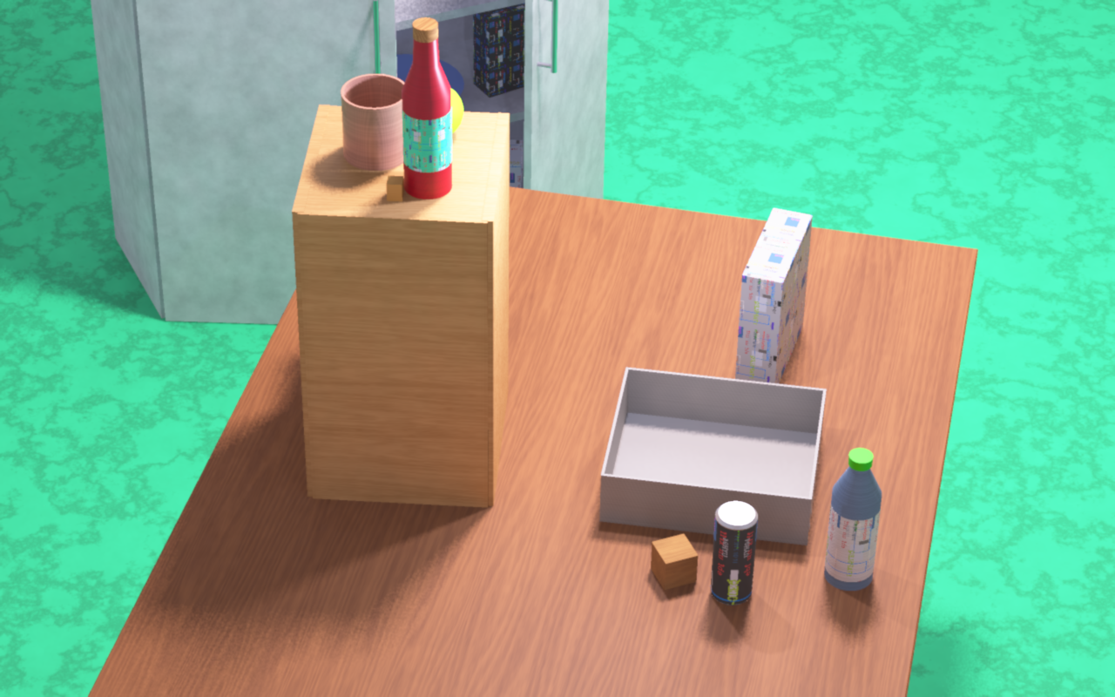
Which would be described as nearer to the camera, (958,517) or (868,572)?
(868,572)

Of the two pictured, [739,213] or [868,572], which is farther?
[739,213]

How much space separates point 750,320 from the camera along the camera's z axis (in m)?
3.650

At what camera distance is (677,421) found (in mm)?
3662

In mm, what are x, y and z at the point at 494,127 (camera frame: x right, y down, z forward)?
(-81, -283, 3414)

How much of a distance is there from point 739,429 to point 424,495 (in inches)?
17.87

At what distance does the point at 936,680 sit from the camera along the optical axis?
13.960 ft

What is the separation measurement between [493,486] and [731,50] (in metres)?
2.510

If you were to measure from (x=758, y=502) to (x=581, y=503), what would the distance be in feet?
0.804

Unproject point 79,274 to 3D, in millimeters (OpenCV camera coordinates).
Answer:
(-917, -141, 5110)

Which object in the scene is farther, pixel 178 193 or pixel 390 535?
pixel 178 193

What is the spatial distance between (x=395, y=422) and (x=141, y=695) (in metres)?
0.487

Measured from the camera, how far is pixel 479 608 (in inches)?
132.21

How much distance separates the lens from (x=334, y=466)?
11.446 feet

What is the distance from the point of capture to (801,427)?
3642mm

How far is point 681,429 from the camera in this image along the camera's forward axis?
11.964ft

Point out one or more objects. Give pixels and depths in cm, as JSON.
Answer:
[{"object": "bottle", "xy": [427, 118], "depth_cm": 321.0}, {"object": "block", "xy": [395, 188], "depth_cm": 326.5}]

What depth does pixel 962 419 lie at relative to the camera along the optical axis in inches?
188.64
